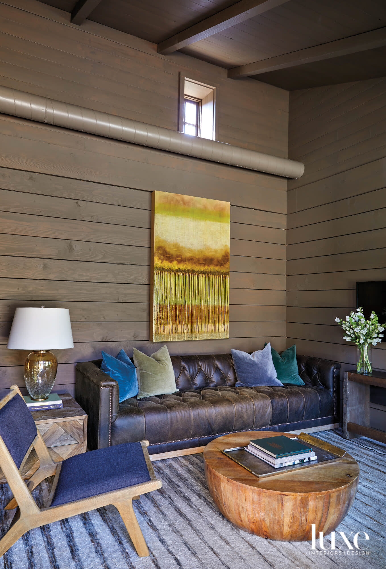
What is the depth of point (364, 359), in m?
3.76
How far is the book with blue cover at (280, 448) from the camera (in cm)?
236.3
